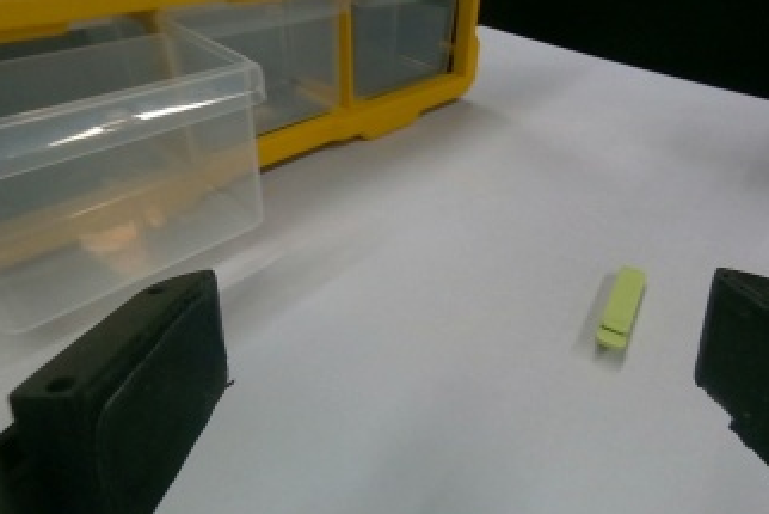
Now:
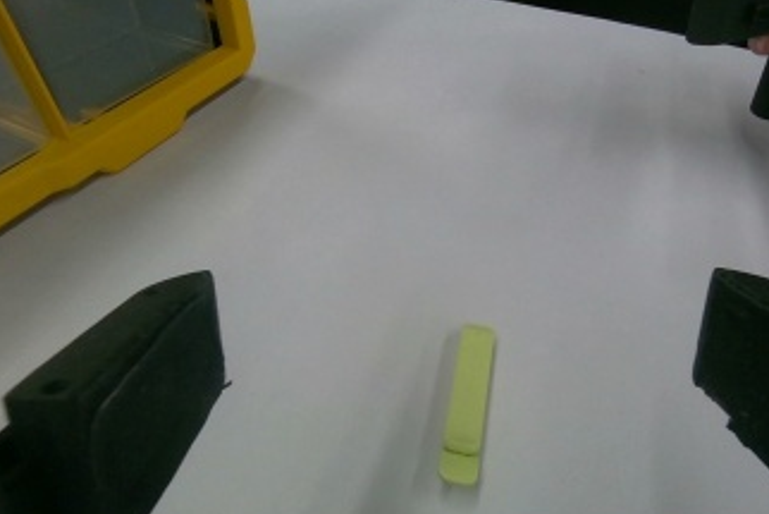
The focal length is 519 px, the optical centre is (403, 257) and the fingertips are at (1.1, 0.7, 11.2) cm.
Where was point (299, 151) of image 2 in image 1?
[498, 149]
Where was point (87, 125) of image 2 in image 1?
[363, 102]
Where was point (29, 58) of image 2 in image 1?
[350, 52]
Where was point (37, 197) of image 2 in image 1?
[322, 140]
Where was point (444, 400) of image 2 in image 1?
[602, 305]
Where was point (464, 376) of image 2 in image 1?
[620, 291]
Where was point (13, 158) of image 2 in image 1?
[314, 113]
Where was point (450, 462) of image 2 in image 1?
[605, 334]
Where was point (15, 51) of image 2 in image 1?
[341, 44]
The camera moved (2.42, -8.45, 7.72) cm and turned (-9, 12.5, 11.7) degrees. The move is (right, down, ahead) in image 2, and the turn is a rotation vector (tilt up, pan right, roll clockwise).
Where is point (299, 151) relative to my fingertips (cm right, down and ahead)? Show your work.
Same point in image 1: (498, 149)
Lens distortion: small
Without the rotation = (498, 149) rotated by (9, -12.5, -11.7) degrees = (353, 56)
Disparity in y = 56 − 151 = -95 px
Pixels from centre = 56 − 257 = -201 px
Depth = (focal length × move down − pixels from centre × move ahead) / disparity = (519 × (-8.45) − (-201) × 7.72) / (-95) = (-4385.55 − (-1551.72)) / (-95) = -2833.83 / (-95) = 29.8 cm
Right of the camera = (x − centre x) × depth / focal length = (299 − 403) × 29.8 / 519 = -6.0 cm
Down from the camera = (y − centre y) × depth / focal length = (151 − 257) × 29.8 / 519 = -6.1 cm
From the fingertips = (right, down, depth) − fingertips = (-6.0, -6.1, 29.8) − (1.1, 0.7, 11.2) = (-7.1, -6.8, 18.6) cm
Would closing now pinch that exact spot? no
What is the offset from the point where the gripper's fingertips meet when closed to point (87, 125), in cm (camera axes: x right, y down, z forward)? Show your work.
Same point in image 1: (363, 102)
Lens distortion: small
Without the rotation = (363, 102) rotated by (9, -12.5, -11.7) degrees = (195, 23)
Disparity in x = 195 − 87 = 108 px
Pixels from centre = 195 − 403 = -208 px
Depth = (focal length × move right − pixels from centre × move ahead) / disparity = (519 × 2.42 − (-208) × 7.72) / 108 = (1255.98 − (-1605.76)) / 108 = 2861.74 / 108 = 26.5 cm
Right of the camera ≈ -16.3 cm
Down from the camera ≈ -6.8 cm
From the fingertips = (right, down, depth) − fingertips = (-16.3, -6.8, 26.5) − (1.1, 0.7, 11.2) = (-17.4, -7.5, 15.3) cm
Would closing now pinch that exact spot? no
